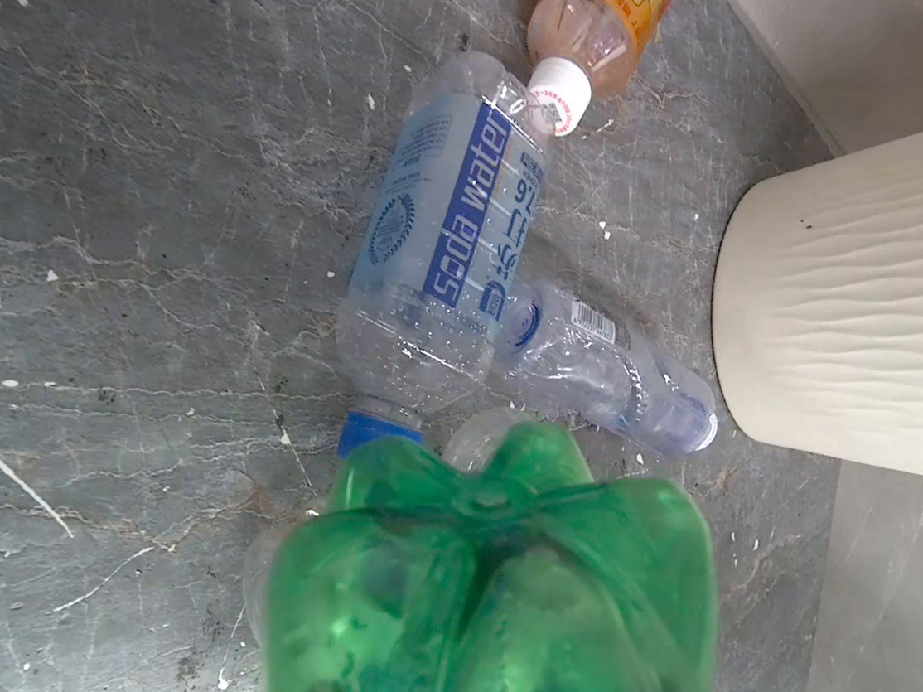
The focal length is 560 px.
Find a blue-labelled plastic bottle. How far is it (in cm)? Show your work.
Pixel: (458, 196)
Edge pixels: (363, 241), (511, 284)
Size in pixels = sqrt((511 - 363)**2 + (284 - 241)**2) = 154 px
Real size ~ 6.3 cm
Depth = focal length * real size / size in pixels = 560 * 6.3 / 154 = 22.9 cm
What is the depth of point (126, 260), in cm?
19.4
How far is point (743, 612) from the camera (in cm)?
51.3
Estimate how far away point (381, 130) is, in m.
0.25
